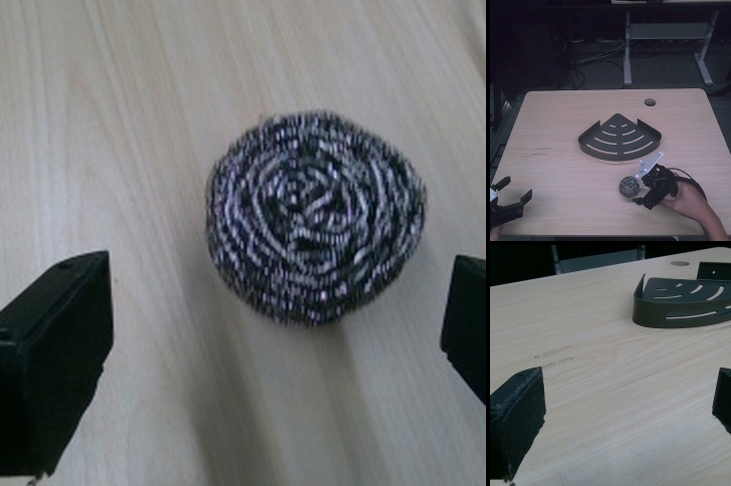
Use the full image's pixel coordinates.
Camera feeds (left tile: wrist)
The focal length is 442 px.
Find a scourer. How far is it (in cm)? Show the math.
Pixel: (316, 215)
Endpoints: (238, 295), (378, 139)
Apparent size = √((378 − 238)² + (295 − 139)²) = 210 px
Real size ≈ 5.7 cm
Depth = focal length × real size ÷ apparent size = 442 × 5.7 ÷ 210 = 12.0 cm
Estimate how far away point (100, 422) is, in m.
0.135
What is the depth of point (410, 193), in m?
0.114
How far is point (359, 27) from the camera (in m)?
0.172
